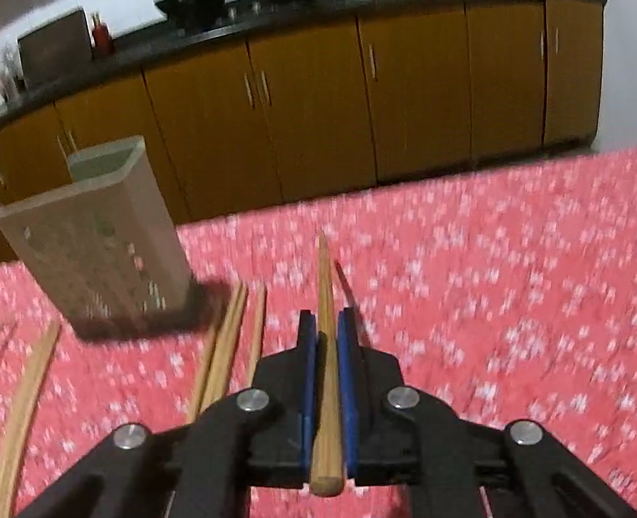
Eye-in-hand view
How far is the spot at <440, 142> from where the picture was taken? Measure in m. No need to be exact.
Roughly 1.5 m
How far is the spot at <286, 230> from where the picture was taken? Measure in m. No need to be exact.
Roughly 0.4 m
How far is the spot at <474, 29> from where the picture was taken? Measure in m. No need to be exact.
Roughly 1.2 m
